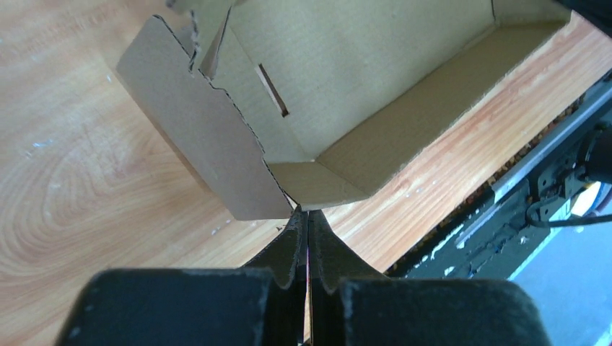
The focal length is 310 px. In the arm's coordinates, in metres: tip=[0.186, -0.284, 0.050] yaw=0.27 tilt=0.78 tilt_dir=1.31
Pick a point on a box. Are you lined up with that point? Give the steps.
Box: pixel (349, 78)
Where the gripper would land if lowered vertically: (277, 190)
Error right in the image ≈ 0.044 m
Error up in the image ≈ 0.065 m
Image right, in the arm's axes = (cos(yaw), sin(yaw)) = (cos(0.27), sin(0.27)) = (0.964, 0.267)
Image up, in the arm's axes = (-sin(yaw), cos(yaw)) = (-0.267, 0.964)
Move = error right * image right + error up * image up = 0.044 * (0.964, 0.267) + 0.065 * (-0.267, 0.964) = (0.025, 0.074) m
Target = tip + move = (0.186, -0.284) + (0.025, 0.074) = (0.211, -0.210) m
Distance to move = sqrt(0.025^2 + 0.074^2) = 0.078 m
Lined up (within 0.02 m)? 0.078 >= 0.02, so no
